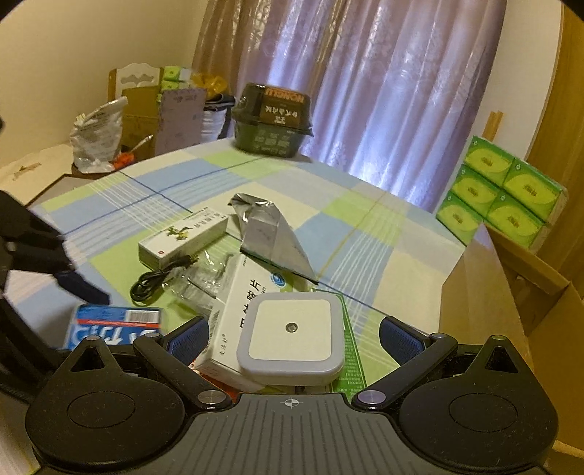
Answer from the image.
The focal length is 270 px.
How far is the point at column 432, row 306 located from the point at column 501, row 171? Measure in cm. Number only.
37.9
How far is the point at column 432, row 306 from where the picture was taken? Measure in cm. Number only.
34.8
Give me the range from the camera to the point at column 101, row 361. Measure in cm. Number only.
6.1
Compare the depth of the point at column 501, row 171 and the point at column 498, row 361. Which is farther?
point at column 501, row 171
Is the point at column 169, row 348 or is the point at column 456, row 134 the farther one from the camera?
point at column 456, row 134
Please give distance of the point at column 498, row 361 from the point at column 169, row 348. Measure in cm. Number only.
11.3
please estimate depth for the point at column 198, row 89
Measure in cm. Number only.
114.2
